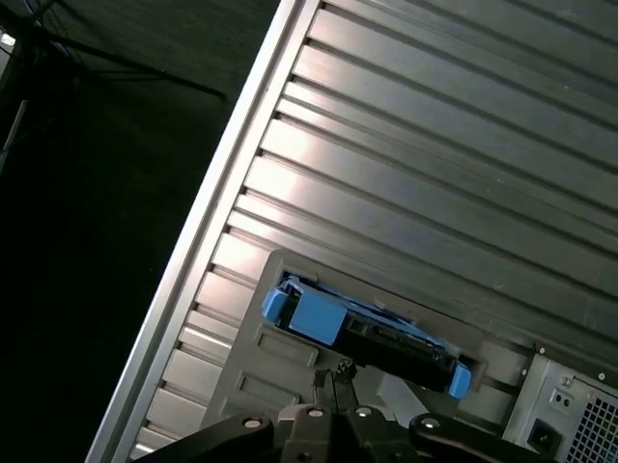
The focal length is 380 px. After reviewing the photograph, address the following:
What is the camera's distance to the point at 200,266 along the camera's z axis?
35.9cm

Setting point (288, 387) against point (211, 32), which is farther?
point (211, 32)

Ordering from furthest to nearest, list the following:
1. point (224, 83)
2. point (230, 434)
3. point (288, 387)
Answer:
point (224, 83), point (288, 387), point (230, 434)

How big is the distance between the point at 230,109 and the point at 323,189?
904 mm

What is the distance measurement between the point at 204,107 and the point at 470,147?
0.98 m

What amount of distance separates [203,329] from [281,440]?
269mm

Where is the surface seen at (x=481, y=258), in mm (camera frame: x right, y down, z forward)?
(165, 22, 365)

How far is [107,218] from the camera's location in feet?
3.79

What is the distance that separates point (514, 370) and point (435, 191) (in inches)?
7.39

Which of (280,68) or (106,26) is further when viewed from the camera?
(106,26)

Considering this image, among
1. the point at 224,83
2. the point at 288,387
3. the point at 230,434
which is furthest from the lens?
the point at 224,83

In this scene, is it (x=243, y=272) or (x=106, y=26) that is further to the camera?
(x=106, y=26)

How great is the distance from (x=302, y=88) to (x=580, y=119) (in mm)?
274

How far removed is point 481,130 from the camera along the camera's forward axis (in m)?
0.37

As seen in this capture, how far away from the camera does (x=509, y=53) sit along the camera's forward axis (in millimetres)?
371

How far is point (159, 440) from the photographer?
352mm

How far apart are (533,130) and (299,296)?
0.31 m

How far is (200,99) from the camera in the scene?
3.816 ft

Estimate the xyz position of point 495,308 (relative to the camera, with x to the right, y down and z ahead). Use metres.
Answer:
(0.179, 0.070, 0.365)

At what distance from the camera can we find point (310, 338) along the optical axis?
0.669ft

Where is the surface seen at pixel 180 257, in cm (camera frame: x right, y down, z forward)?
(-12.1, 2.0, 35.8)

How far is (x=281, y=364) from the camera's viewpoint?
348 millimetres

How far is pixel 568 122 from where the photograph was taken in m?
0.37
